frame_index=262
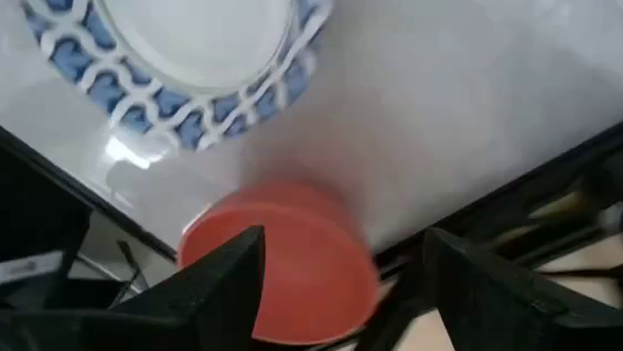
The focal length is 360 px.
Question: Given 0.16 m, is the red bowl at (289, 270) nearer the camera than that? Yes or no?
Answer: no

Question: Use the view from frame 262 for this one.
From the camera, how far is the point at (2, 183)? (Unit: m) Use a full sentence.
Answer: Looking through the camera, the point at (2, 183) is about 0.375 m away.

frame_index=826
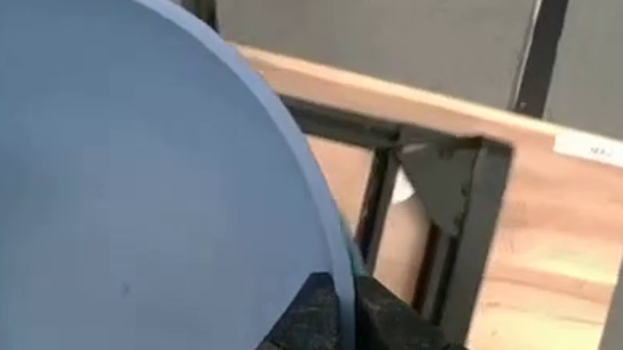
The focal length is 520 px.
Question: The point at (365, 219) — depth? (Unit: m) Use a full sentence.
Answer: The estimated depth of the point at (365, 219) from the camera is 0.328 m.

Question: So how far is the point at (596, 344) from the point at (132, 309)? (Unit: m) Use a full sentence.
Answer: As the crow flies, the point at (596, 344) to the point at (132, 309) is 0.345 m.

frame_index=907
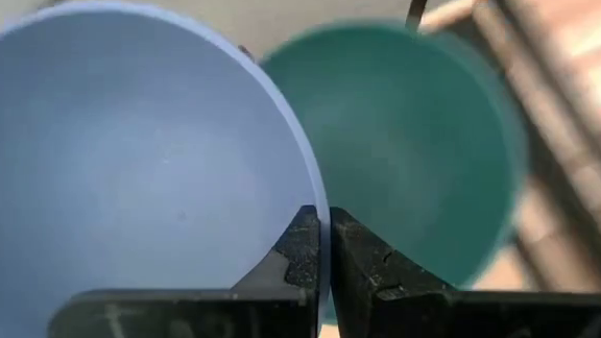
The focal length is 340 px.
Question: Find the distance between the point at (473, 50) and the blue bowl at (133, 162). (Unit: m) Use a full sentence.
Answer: A string stretched from the point at (473, 50) to the blue bowl at (133, 162) would measure 0.303 m.

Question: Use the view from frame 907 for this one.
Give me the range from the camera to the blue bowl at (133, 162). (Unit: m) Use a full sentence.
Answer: Seen from the camera, the blue bowl at (133, 162) lies at a depth of 0.144 m.

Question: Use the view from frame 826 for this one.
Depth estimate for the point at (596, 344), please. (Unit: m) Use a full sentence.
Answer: The camera is separated from the point at (596, 344) by 0.364 m.

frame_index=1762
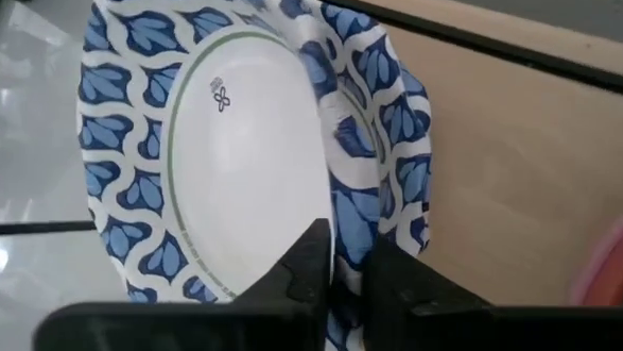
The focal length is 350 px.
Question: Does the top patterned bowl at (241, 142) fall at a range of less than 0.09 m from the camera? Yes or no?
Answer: no

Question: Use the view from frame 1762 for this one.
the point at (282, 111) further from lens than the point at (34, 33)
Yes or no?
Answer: no

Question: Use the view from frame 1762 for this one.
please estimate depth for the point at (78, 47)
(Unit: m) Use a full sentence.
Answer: The distance from the camera to the point at (78, 47) comes out to 0.440 m.

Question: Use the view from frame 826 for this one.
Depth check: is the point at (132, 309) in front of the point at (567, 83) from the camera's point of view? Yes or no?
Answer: yes

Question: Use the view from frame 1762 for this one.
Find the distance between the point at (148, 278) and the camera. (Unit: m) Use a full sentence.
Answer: The point at (148, 278) is at a depth of 0.181 m.

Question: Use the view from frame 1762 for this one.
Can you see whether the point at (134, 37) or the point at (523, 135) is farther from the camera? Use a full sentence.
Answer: Of the point at (134, 37) and the point at (523, 135), the more distant from the viewpoint is the point at (523, 135).

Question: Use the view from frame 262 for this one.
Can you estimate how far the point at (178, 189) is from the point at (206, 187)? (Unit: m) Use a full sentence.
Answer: Measured point to point, the point at (206, 187) and the point at (178, 189) are 0.033 m apart.

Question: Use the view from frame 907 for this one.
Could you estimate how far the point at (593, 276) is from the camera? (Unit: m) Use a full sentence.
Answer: From where the picture was taken, the point at (593, 276) is about 0.269 m away.

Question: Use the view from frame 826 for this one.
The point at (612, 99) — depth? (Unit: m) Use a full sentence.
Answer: The camera is separated from the point at (612, 99) by 1.172 m.

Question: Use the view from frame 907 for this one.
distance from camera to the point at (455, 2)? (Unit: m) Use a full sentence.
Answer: From where the picture was taken, the point at (455, 2) is about 0.317 m away.

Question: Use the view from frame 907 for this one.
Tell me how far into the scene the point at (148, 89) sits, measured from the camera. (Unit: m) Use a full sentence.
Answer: Measured from the camera, the point at (148, 89) is 0.130 m away.

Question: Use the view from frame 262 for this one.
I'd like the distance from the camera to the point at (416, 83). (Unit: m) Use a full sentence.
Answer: The point at (416, 83) sits 0.262 m from the camera.

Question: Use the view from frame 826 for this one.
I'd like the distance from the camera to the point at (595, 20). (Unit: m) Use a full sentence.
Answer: The point at (595, 20) sits 1.168 m from the camera.

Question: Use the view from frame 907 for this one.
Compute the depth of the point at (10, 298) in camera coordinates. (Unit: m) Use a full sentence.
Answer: The image puts the point at (10, 298) at a depth of 0.131 m.

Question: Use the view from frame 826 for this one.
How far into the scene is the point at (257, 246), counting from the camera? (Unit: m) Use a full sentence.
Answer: The distance between the lens and the point at (257, 246) is 0.130 m.

